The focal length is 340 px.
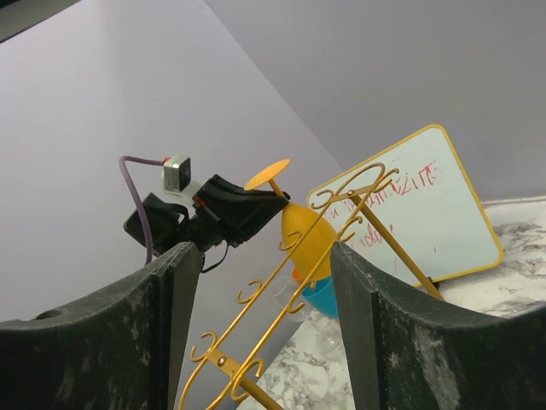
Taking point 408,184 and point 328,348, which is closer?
point 408,184

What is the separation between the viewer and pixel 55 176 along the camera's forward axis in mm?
699

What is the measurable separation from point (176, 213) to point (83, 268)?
0.344 metres

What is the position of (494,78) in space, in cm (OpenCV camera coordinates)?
(36.9, -21.8, 55.8)

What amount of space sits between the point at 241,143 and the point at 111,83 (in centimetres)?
33.6

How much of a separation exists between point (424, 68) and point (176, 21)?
0.610 meters

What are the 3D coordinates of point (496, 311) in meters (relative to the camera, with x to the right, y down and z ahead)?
(0.351, 0.164, 0.524)

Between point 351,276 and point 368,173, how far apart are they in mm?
648

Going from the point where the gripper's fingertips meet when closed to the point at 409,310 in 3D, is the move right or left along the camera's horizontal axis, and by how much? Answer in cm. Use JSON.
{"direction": "right", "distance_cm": 3.5}

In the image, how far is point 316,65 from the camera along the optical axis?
0.792 m

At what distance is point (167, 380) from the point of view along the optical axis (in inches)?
4.17

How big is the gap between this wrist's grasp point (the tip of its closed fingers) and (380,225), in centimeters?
28.9

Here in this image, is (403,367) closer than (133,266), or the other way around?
(403,367)

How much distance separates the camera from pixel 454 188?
1.982 ft

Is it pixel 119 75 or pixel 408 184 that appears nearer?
pixel 408 184

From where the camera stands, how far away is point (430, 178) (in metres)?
0.632

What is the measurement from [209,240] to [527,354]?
48.7 cm

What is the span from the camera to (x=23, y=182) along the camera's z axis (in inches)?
26.53

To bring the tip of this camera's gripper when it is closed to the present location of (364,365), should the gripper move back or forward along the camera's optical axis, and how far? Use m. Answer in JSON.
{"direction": "back", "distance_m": 0.057}

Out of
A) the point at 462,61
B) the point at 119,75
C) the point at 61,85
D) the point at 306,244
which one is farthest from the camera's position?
the point at 119,75

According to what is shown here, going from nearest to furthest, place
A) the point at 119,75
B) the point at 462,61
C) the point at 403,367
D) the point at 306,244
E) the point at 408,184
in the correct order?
the point at 403,367, the point at 306,244, the point at 462,61, the point at 408,184, the point at 119,75

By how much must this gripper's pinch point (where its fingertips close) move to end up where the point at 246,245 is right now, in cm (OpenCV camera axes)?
(-7.0, 7.9, 71.5)

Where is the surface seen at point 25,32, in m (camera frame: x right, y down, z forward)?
(-0.529, -0.368, 0.698)

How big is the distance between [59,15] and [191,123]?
1.171 feet

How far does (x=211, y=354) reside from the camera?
31.2cm

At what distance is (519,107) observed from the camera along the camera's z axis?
1.853 feet

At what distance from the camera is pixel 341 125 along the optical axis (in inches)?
34.92
